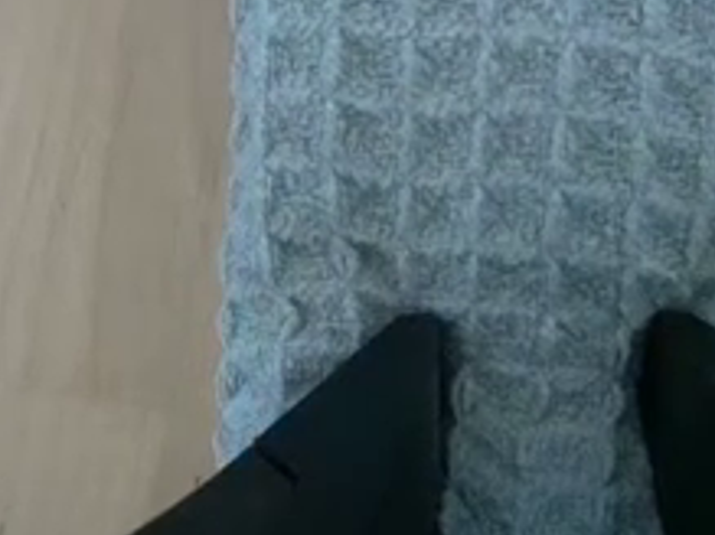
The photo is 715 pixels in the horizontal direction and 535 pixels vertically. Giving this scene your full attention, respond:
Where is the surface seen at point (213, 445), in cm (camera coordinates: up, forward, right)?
(-1.9, 11.6, -1.5)

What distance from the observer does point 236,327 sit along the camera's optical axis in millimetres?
108

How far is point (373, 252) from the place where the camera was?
0.338 feet

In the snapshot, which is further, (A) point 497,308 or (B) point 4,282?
(B) point 4,282

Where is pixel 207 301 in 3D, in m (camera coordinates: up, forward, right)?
(-0.004, 0.122, -0.017)

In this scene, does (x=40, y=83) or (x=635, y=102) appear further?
(x=40, y=83)

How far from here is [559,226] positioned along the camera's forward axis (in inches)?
3.97

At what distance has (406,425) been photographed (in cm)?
8.4

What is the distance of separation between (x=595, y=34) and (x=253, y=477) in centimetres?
5.5

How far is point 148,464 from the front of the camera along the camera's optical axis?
0.394ft

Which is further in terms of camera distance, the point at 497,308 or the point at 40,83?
the point at 40,83

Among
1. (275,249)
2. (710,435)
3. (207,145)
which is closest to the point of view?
(710,435)

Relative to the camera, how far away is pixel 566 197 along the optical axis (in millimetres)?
101

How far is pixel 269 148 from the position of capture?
0.105 meters

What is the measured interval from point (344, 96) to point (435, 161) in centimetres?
1.1

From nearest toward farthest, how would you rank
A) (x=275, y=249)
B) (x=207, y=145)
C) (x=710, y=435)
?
(x=710, y=435), (x=275, y=249), (x=207, y=145)

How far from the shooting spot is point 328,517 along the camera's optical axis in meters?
0.068

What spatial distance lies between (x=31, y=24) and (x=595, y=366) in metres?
0.081

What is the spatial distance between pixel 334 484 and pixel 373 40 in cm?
4.8

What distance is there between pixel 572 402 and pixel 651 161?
0.025 metres

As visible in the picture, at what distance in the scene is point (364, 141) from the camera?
0.103m

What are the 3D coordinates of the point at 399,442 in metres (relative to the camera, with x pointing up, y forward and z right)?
(-0.013, 0.082, 0.003)

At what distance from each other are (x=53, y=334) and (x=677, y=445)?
0.234ft
